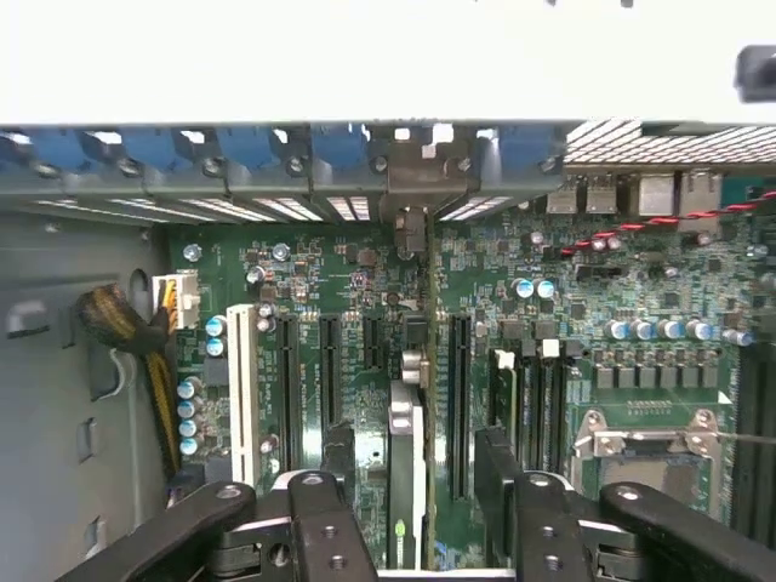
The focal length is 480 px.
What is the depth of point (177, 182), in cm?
11.5
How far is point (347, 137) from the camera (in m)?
0.102
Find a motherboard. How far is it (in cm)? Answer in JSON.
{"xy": [597, 348], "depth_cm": 23.0}
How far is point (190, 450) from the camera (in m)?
0.223
